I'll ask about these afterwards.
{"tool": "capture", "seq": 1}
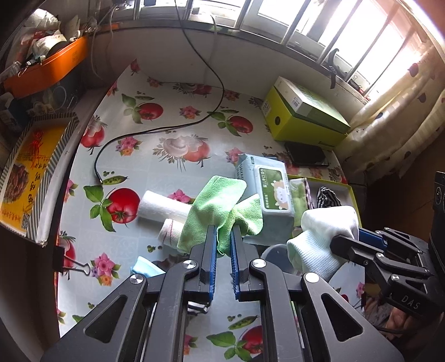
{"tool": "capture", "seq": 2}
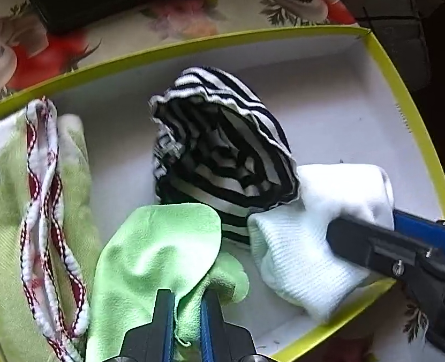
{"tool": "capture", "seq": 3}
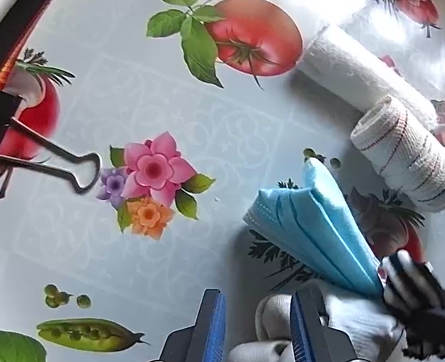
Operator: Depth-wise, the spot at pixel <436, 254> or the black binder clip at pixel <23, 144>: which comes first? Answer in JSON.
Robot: {"estimate": "black binder clip at pixel <23, 144>"}
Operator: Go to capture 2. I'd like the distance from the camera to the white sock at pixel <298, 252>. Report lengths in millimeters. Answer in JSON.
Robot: {"estimate_mm": 140}
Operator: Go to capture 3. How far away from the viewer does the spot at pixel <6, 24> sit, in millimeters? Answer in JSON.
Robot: {"estimate_mm": 213}
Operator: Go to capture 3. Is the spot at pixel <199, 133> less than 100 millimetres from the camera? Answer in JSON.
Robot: {"estimate": false}
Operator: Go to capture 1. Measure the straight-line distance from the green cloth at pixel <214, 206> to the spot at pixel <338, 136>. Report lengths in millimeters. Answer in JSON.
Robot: {"estimate_mm": 542}
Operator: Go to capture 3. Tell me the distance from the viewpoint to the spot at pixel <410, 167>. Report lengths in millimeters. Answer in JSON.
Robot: {"estimate_mm": 186}
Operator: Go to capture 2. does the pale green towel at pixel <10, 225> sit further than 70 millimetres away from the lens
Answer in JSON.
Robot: {"estimate": true}
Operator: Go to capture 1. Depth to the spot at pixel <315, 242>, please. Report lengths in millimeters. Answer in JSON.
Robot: {"estimate_mm": 134}
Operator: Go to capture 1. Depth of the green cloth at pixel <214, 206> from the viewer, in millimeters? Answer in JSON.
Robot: {"estimate_mm": 125}
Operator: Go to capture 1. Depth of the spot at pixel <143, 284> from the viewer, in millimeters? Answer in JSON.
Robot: {"estimate_mm": 63}
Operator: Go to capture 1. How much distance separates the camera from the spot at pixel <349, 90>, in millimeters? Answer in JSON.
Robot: {"estimate_mm": 432}
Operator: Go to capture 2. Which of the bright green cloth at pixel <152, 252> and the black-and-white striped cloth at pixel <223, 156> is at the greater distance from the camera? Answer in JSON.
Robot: {"estimate": "black-and-white striped cloth"}
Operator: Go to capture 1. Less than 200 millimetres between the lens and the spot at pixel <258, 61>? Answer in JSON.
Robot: {"estimate": false}
